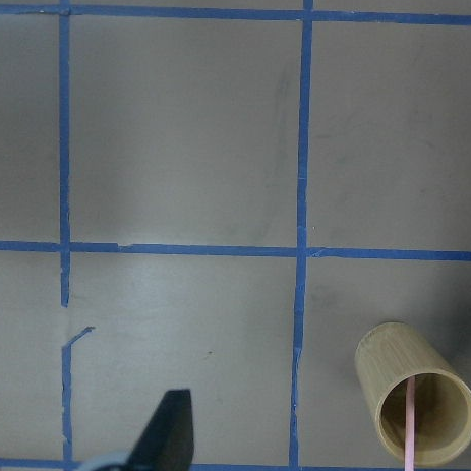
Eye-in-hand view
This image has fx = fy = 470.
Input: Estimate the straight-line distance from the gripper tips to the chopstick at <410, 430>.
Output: 28cm
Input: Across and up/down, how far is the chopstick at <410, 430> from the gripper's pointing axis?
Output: right 8cm, then down 14cm
